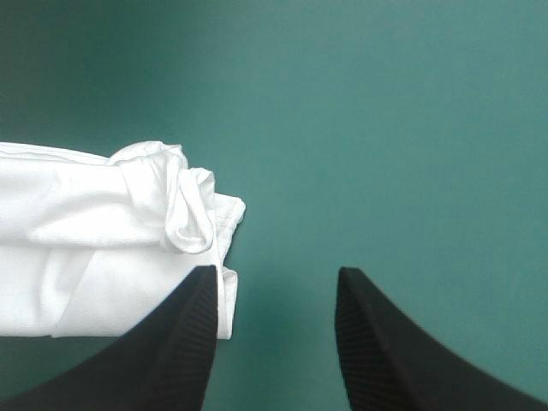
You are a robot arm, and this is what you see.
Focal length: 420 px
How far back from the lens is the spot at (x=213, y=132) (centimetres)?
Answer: 34.4 centimeters
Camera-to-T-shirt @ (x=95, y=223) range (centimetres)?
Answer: 29.2 centimeters
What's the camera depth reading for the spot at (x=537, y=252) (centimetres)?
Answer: 31.9 centimeters
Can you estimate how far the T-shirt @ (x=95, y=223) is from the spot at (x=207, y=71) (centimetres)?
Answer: 15.5 centimeters
